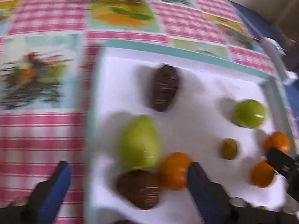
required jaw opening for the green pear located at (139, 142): 3.6 centimeters.
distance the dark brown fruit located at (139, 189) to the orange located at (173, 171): 3.4 centimeters.
